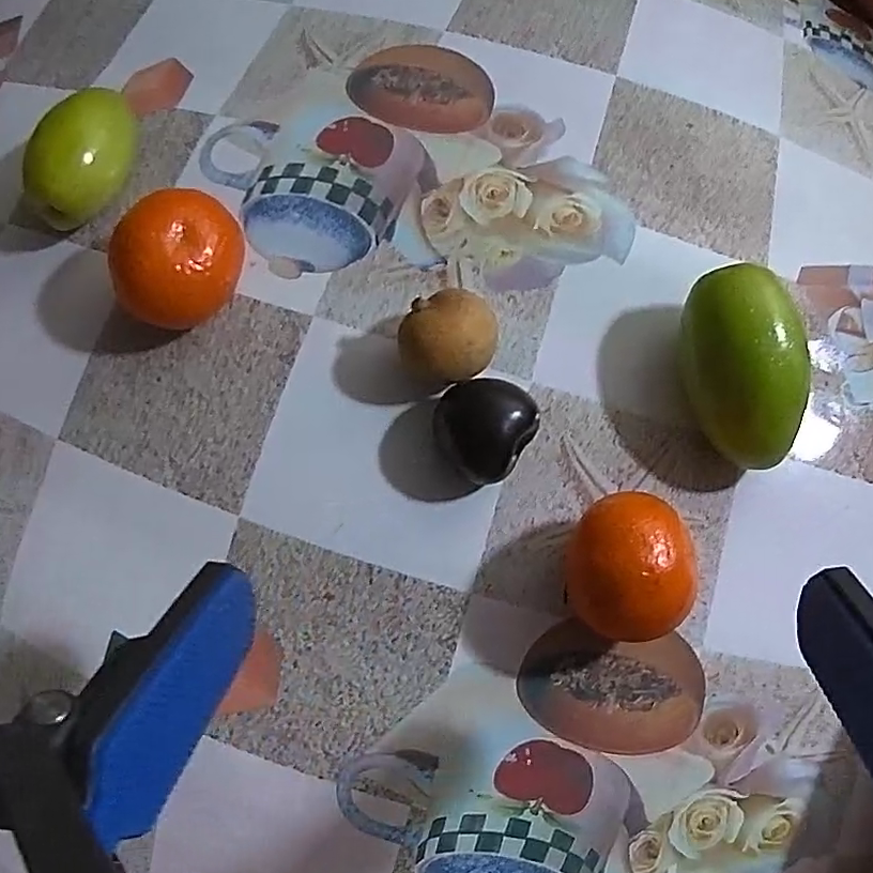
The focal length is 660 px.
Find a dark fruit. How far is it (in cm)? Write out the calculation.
Position in the image: (486, 431)
Opposite edges: (438, 395), (522, 454)
Span in the image = sqrt((522 - 438)^2 + (454 - 395)^2) = 103 px
Actual span ≈ 2.6 cm
Distance = focal length * actual span / span in the image = 660 * 2.6 / 103 = 16.7 cm
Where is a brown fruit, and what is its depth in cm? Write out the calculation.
Position in the image: (448, 337)
Opposite edges: (416, 370), (484, 298)
Span in the image = sqrt((484 - 416)^2 + (370 - 298)^2) = 99 px
Actual span ≈ 2.6 cm
Distance = focal length * actual span / span in the image = 660 * 2.6 / 99 = 17.3 cm
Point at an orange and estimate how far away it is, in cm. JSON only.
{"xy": [630, 565], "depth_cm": 14.4}
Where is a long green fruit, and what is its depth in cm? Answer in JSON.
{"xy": [746, 364], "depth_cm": 16.4}
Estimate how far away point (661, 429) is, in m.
0.189
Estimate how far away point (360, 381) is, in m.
0.183
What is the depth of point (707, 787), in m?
0.157
